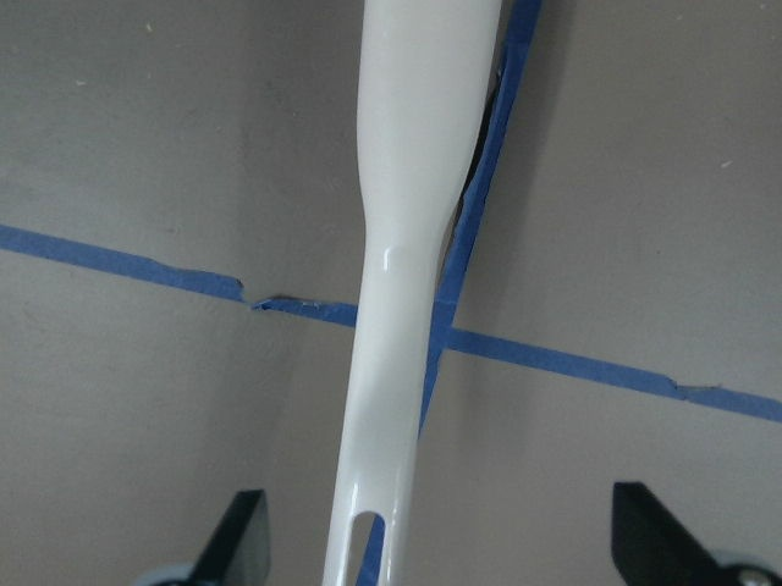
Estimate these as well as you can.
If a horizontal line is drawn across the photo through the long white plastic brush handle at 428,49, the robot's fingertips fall below it.
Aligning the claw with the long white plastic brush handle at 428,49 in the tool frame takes 0.2 centimeters to the left and 12.6 centimeters up.
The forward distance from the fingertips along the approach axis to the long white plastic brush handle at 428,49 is 1.1 centimeters.
